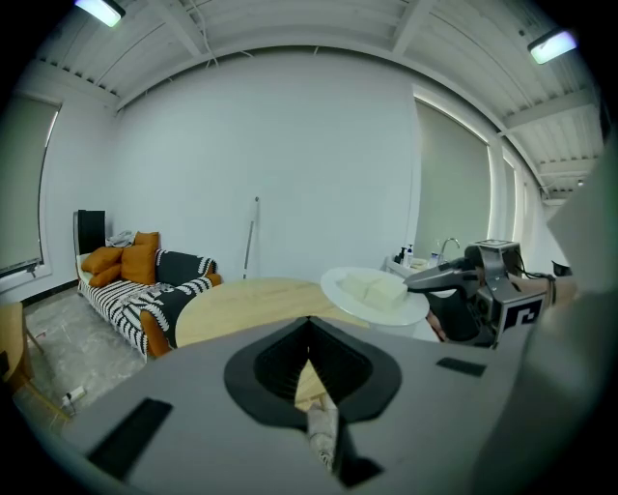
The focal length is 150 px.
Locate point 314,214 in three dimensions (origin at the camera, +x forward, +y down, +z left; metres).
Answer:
(0.992, -0.227, -0.033)

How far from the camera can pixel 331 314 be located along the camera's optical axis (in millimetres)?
445

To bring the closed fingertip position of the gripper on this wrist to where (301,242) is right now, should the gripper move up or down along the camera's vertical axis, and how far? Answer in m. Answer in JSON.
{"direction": "up", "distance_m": 0.087}

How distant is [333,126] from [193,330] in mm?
1333

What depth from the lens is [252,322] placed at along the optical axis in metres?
0.37

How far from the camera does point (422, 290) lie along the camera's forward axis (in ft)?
0.57

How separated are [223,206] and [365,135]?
118.5cm

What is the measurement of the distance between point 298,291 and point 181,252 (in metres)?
1.18

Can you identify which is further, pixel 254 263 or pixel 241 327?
pixel 254 263

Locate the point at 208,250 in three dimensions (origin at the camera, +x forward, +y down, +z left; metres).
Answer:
(1.043, 0.032, 0.821)

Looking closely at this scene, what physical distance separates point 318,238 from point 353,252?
28.2 centimetres

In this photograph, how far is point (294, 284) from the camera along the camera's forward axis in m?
0.66

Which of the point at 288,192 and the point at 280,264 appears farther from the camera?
the point at 280,264

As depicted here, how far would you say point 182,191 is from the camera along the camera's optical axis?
0.96 m

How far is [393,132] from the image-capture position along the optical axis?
877mm

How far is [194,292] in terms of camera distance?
0.73m

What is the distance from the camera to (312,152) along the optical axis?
0.92m

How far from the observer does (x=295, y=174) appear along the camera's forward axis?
3.107 feet

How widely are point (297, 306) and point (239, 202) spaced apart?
0.87 m

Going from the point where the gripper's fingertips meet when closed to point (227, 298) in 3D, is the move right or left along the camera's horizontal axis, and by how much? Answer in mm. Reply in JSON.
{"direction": "left", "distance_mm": 303}

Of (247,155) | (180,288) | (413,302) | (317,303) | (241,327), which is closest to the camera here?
(413,302)

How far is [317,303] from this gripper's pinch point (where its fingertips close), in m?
0.43

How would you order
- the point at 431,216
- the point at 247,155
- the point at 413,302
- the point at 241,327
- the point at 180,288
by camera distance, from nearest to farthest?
the point at 413,302, the point at 241,327, the point at 180,288, the point at 247,155, the point at 431,216

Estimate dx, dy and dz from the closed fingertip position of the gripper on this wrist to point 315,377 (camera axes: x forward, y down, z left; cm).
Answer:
(10.6, 18.7, -0.3)

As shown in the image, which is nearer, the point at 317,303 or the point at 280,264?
the point at 317,303

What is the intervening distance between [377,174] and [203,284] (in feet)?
4.68

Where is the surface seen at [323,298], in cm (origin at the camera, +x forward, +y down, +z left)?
(55.8, 20.4, -5.7)
